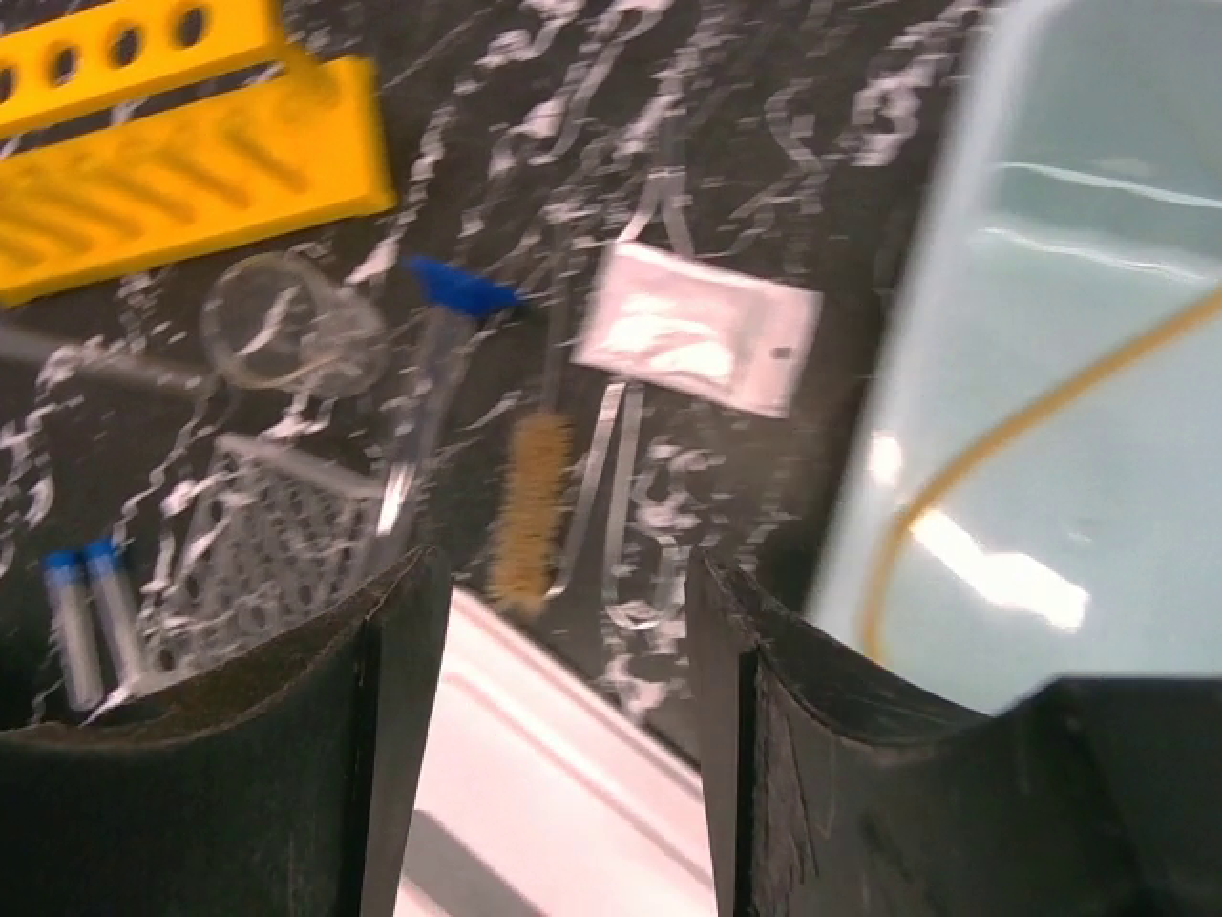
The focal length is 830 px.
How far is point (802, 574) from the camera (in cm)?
37.0
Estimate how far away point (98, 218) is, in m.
0.422
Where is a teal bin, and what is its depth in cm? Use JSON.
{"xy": [1179, 144], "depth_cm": 27.8}
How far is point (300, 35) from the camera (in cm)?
43.2
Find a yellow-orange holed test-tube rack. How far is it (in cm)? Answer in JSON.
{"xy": [83, 214], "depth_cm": 41.9}
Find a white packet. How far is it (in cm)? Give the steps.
Position in the image: (701, 329)
Edge pixels: (593, 299), (805, 359)
Size in the image = √((805 − 593)² + (359 − 299)²) = 220 px
Real size ≈ 9.9 cm
Distance from the camera = focal length × real size / size in the image = 830 × 9.9 / 220 = 37.4 cm
